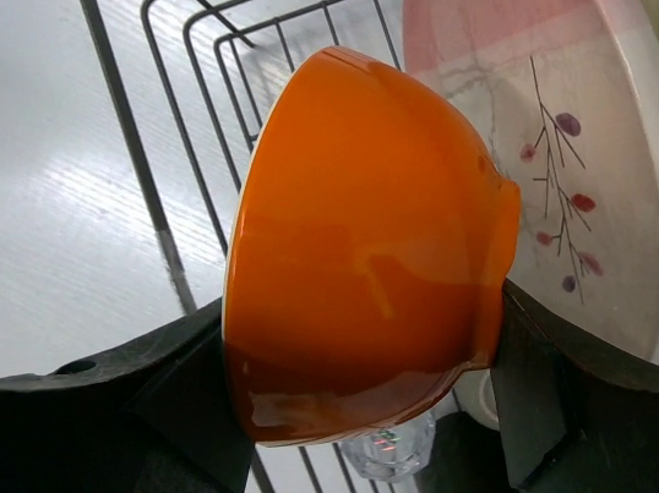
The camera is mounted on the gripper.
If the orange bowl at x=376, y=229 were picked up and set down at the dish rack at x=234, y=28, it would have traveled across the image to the left.
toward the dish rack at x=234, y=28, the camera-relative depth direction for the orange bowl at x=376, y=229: farther
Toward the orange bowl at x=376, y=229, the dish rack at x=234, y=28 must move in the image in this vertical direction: down.
